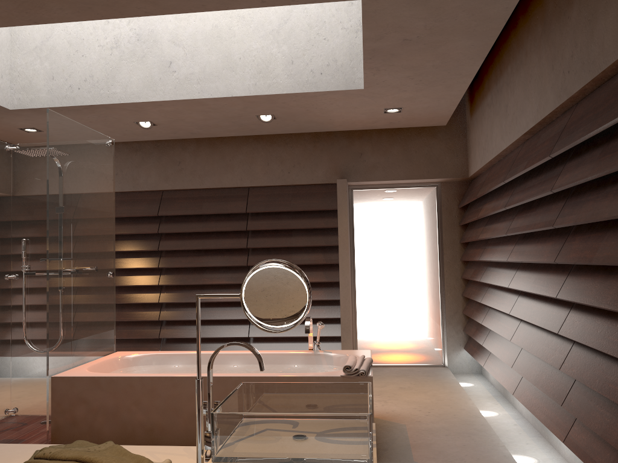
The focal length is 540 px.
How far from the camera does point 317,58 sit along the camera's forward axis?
165 inches

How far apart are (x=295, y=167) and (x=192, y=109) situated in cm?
150

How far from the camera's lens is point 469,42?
329 centimetres

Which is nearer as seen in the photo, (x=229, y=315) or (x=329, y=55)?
(x=329, y=55)

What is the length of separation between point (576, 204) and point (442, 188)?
3.19 metres

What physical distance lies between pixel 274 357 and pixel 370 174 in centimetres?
245

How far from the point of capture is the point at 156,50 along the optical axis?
4.34 meters

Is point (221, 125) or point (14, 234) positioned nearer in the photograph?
point (14, 234)

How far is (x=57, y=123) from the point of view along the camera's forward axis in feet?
11.6

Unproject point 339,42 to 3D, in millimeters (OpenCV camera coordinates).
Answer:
(238, -1478, 4181)

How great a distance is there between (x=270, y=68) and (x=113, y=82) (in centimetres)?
130

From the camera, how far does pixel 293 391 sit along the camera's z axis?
167 centimetres

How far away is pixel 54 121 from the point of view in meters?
3.49

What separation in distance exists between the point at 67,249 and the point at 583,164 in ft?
10.3

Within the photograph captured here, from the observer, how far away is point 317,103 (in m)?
4.49

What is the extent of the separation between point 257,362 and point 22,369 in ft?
6.38

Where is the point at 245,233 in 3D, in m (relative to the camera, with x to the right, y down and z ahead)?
(-0.69, 0.02, 5.80)

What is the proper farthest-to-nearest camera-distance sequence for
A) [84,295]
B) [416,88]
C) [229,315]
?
[229,315]
[416,88]
[84,295]

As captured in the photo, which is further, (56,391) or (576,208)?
(56,391)

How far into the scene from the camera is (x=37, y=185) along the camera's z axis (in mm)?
4369

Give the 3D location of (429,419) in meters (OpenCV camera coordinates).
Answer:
(0.88, 1.38, 3.92)

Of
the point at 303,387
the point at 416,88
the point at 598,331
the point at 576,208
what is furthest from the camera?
the point at 416,88

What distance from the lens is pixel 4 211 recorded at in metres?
4.30
